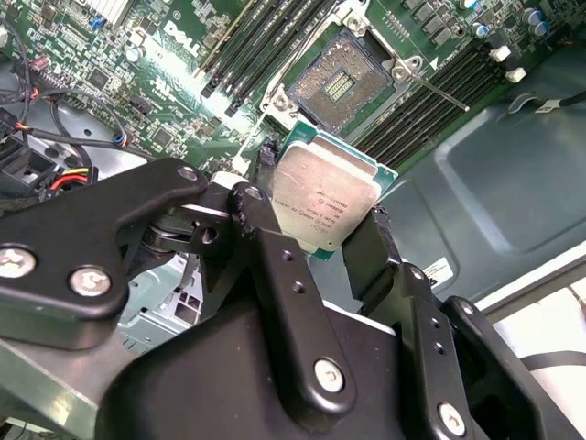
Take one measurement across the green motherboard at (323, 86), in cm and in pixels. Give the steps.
Real span: about 33.9 cm
Edges: (39, 86), (511, 86)
Apparent span = 511 - 39 = 472 px
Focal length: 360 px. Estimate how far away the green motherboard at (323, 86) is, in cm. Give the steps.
Depth = focal length * real span / apparent span = 360 * 33.9 / 472 = 25.9 cm
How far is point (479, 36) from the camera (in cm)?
23.2
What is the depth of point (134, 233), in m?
0.086
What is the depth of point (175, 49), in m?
0.248
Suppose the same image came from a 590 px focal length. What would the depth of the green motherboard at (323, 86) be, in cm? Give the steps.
Depth = focal length * real span / apparent span = 590 * 33.9 / 472 = 42.4 cm
